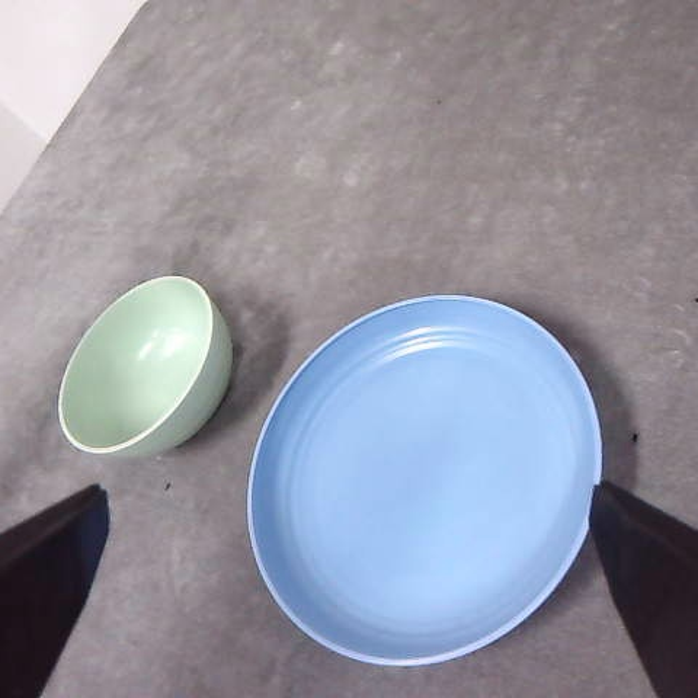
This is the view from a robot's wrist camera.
Which half of the frame is the better place to drop a tool that must not touch the green bowl located at x=149, y=371, right or left?
1. right
2. left
1.
Bucketing x into two bins where bin 0 is the right half, which does the green bowl located at x=149, y=371 fall in, column 1 or column 0?
1. column 0
2. column 1
2.
